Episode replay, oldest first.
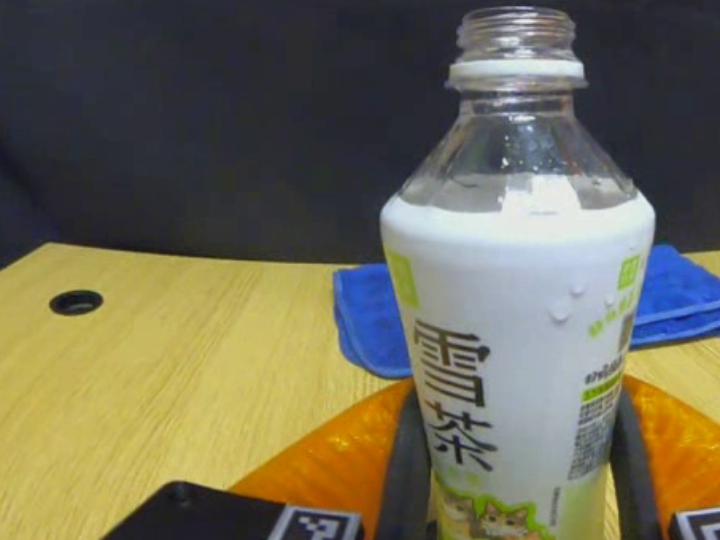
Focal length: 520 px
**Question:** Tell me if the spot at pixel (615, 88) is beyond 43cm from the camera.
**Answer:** nope

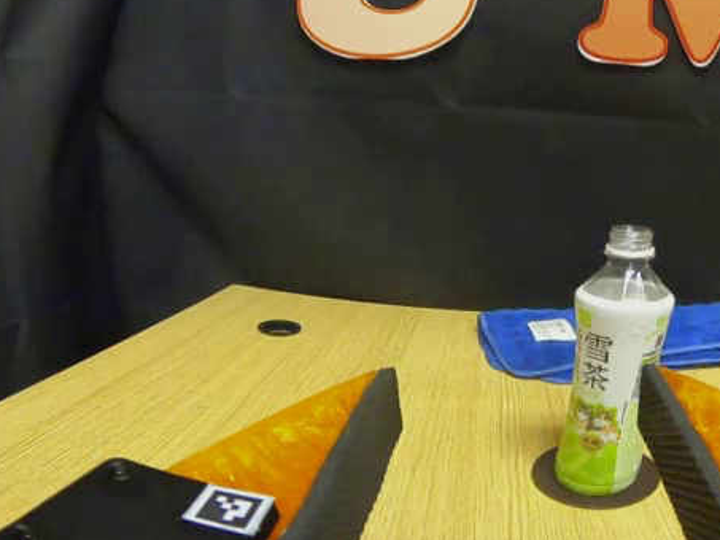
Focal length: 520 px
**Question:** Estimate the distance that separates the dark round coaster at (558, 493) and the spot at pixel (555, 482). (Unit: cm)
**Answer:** 0.8

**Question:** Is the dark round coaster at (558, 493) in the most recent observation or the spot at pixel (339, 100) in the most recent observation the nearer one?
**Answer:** dark round coaster at (558, 493) in the most recent observation

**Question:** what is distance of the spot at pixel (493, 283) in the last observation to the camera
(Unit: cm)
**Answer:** 37.8

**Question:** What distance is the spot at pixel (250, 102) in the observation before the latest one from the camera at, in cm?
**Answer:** 25.9

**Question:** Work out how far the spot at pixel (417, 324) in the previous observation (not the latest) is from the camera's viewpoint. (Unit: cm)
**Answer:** 9.8

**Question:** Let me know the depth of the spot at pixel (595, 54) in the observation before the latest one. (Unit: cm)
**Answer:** 21.4

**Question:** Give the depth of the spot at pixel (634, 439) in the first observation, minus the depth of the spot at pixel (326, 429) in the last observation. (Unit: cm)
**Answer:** -2.5

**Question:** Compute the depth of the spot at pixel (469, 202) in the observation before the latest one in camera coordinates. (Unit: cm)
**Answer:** 8.2

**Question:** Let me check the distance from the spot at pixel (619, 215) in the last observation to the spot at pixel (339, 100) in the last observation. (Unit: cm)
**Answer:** 23.3

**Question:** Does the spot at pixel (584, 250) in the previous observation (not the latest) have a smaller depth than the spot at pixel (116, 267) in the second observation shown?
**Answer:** yep

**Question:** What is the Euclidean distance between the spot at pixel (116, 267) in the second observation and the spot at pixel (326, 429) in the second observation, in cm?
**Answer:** 39.0

